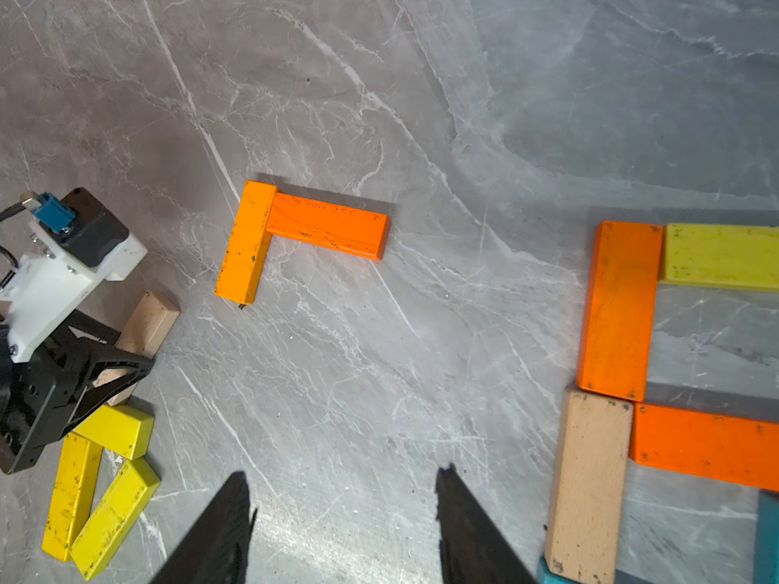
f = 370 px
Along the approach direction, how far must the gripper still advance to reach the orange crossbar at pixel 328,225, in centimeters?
19.3

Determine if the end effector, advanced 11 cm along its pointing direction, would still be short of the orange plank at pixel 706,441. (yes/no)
no

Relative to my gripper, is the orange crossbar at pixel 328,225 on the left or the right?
left

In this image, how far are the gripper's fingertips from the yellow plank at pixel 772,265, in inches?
9.5

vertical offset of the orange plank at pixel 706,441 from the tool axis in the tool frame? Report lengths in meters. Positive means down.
0.060

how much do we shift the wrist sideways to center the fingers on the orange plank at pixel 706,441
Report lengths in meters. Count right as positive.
0.178

